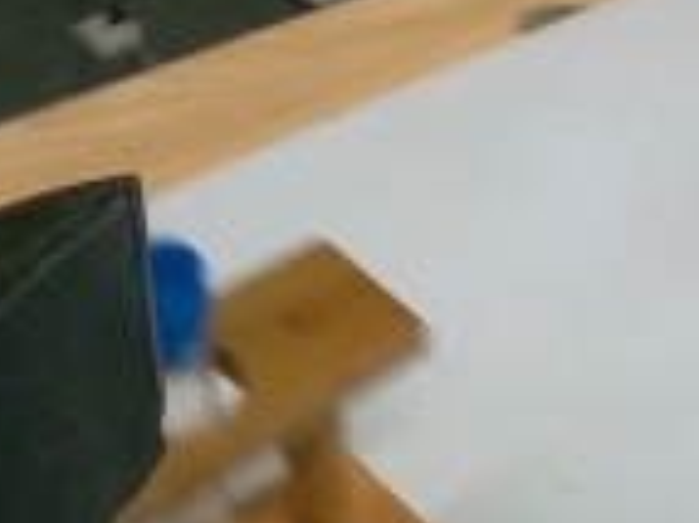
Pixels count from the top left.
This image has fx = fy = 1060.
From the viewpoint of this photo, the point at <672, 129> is 0.411 meters away.
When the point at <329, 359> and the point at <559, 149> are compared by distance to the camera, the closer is the point at <329, 359>.
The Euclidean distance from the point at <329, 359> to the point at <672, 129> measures 0.249 meters.
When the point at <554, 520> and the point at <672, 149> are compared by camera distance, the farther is the point at <672, 149>.
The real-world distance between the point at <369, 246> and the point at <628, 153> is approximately 0.112 meters.
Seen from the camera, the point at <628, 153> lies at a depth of 0.398 meters.
